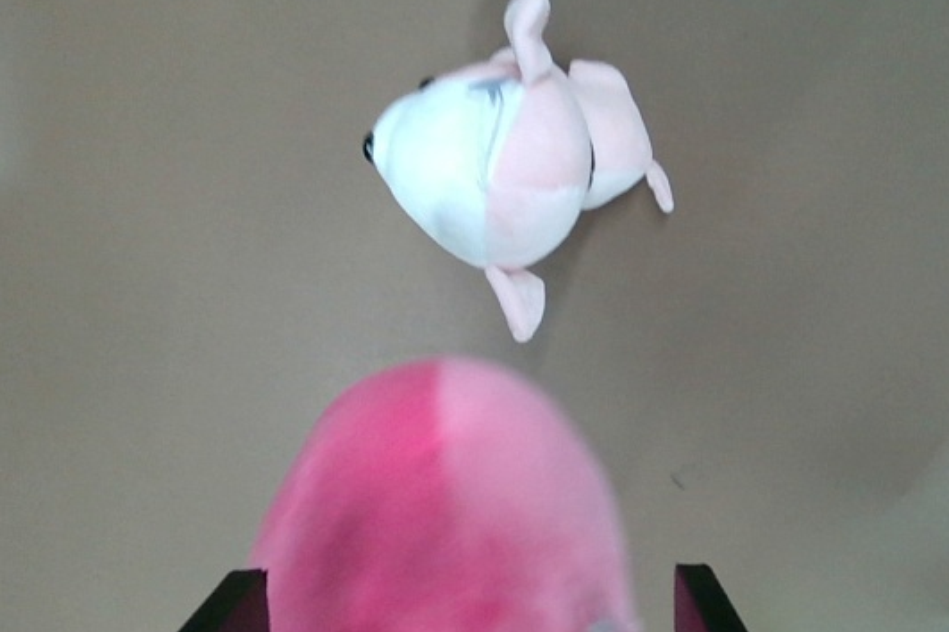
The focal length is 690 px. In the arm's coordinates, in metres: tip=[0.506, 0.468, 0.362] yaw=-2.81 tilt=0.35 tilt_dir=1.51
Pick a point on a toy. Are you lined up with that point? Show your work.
Toy: pixel (453, 556)
Where the gripper would land: (508, 428)
Gap right in the image ≈ -0.010 m
Gap up in the image ≈ -0.016 m
Image right, in the arm's axes = (cos(yaw), sin(yaw)) = (cos(-2.81), sin(-2.81)) = (-0.946, -0.326)
Image up, in the arm's axes = (-sin(yaw), cos(yaw)) = (0.326, -0.946)
Move = gap right · image right + gap up · image up = -0.010 · (-0.946, -0.326) + (-0.016) · (0.326, -0.946) = (0.004, 0.018) m
Goal = tip + move = (0.506, 0.468) + (0.004, 0.018) = (0.510, 0.486) m
Length of the move = √(0.004² + 0.018²) = 0.018 m
Lined up (within 0.02 m)? 0.018 < 0.02, so yes
